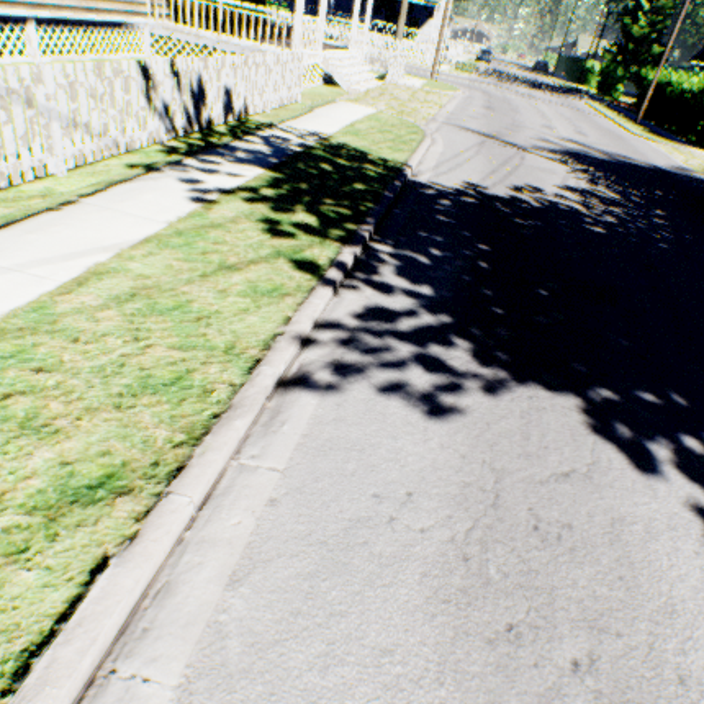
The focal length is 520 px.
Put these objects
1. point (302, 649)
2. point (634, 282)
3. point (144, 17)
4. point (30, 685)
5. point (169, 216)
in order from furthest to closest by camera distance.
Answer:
point (144, 17) > point (634, 282) > point (169, 216) > point (302, 649) > point (30, 685)

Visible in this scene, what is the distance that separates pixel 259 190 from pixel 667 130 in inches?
1354

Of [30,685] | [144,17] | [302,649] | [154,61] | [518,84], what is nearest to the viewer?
[30,685]

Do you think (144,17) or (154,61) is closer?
(154,61)

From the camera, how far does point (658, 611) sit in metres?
2.85

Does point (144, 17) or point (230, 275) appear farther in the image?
point (144, 17)

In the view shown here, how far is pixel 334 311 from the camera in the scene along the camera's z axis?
5.29 metres

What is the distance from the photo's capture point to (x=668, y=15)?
6069 centimetres

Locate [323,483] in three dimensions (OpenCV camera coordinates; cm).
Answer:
(-17, 84, 334)

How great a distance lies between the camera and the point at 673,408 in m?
4.69

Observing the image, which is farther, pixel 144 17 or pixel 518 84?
pixel 518 84

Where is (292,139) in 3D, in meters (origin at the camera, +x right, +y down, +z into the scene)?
(-1.19, -4.33, 10.94)

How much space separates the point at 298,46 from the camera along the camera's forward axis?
1655cm

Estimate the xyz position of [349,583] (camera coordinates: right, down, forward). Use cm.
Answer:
(-1, 124, 277)

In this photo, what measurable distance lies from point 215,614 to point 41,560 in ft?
2.78

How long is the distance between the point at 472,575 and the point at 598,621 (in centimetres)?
71

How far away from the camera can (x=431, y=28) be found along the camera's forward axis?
50396mm

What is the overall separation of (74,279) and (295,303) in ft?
6.32

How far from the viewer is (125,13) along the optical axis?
16259mm

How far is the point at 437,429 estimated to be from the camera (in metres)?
3.95

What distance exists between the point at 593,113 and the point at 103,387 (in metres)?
36.8

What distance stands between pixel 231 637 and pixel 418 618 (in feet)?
3.03

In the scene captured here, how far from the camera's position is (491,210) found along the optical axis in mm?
9416
